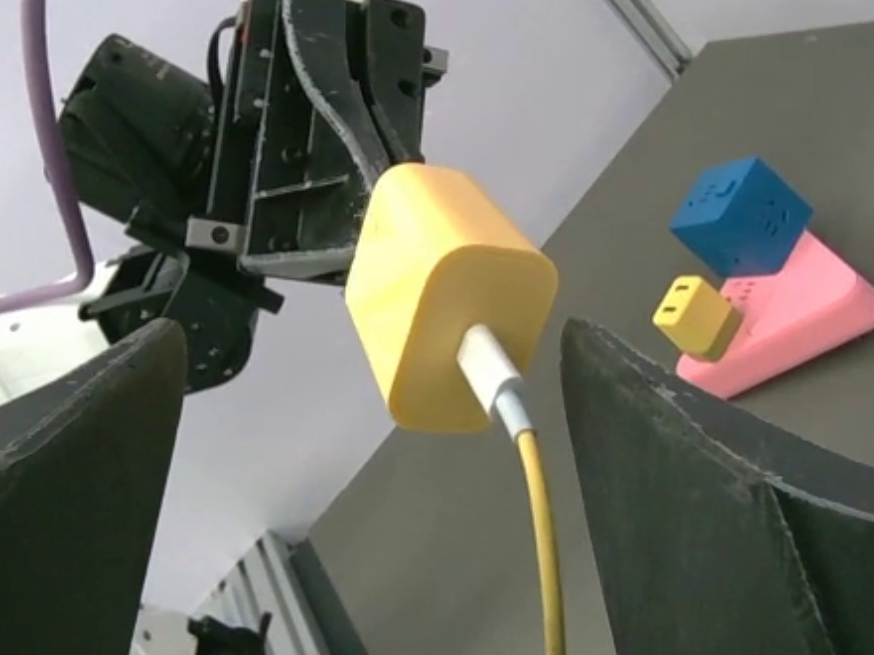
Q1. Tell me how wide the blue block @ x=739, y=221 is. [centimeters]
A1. 8.2 centimetres

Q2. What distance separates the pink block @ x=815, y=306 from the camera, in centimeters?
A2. 47.7 centimetres

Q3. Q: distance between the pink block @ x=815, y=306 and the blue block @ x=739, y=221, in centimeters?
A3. 7.5 centimetres

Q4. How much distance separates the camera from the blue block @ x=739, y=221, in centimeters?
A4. 52.2 centimetres

